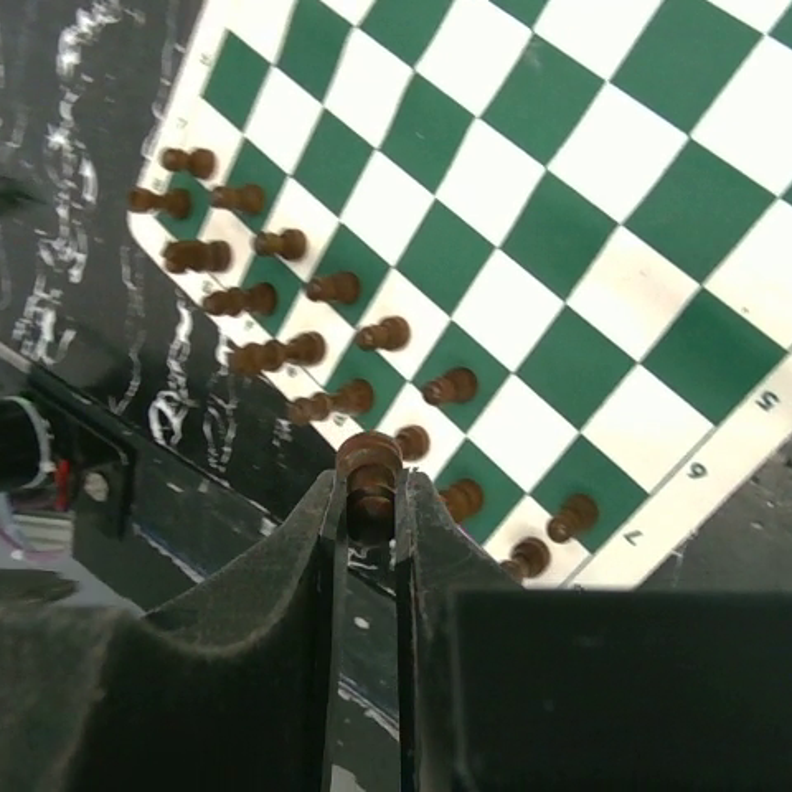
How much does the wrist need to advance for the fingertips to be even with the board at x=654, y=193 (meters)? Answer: Approx. 0.14 meters.
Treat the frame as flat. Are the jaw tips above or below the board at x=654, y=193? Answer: In the frame, the jaw tips are below the board at x=654, y=193.
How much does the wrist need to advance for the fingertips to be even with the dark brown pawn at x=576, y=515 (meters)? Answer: Approx. 0.06 meters.
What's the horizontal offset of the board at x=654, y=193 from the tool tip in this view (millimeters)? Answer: Looks like 97 millimeters to the right.
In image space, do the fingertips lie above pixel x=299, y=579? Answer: Yes.
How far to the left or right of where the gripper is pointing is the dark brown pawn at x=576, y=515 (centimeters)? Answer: Best guess: 7 centimeters to the right.
